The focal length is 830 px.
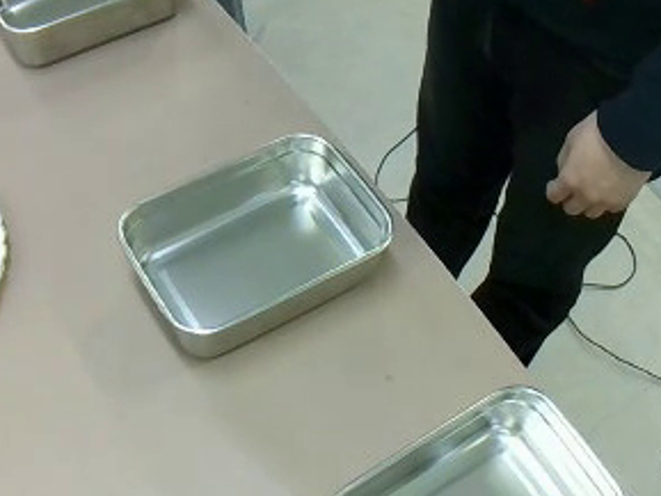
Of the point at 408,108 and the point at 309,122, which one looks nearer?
the point at 309,122

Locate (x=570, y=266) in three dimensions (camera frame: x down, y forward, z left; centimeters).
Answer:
(2.0, 109.6, -32.6)

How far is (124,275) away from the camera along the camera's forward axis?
0.64 metres

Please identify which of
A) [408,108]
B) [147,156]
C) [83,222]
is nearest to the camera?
[83,222]

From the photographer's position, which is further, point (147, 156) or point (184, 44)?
point (184, 44)

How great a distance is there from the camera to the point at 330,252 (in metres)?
0.66

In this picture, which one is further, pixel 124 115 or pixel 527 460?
pixel 124 115

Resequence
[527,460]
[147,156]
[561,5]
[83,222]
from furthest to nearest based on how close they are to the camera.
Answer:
[561,5] → [147,156] → [83,222] → [527,460]

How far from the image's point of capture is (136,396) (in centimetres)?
57.7

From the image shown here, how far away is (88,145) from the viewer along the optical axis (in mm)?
708

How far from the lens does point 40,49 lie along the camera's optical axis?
73.6 cm

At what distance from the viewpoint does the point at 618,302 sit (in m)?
1.76

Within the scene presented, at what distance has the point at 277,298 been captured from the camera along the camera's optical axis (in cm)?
63.2

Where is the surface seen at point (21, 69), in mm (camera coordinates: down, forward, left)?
(-180, 758, 296)

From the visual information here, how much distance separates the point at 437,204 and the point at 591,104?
430 mm

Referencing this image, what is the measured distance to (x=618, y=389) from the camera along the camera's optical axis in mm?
1633

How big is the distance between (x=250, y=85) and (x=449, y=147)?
0.44 m

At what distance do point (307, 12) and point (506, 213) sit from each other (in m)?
1.31

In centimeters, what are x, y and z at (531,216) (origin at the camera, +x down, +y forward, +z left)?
(-4.4, 103.7, -25.6)

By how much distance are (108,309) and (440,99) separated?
62.2 cm

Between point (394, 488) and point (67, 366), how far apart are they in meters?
0.25

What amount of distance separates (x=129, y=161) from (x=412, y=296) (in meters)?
0.27

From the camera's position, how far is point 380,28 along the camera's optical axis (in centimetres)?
220.4
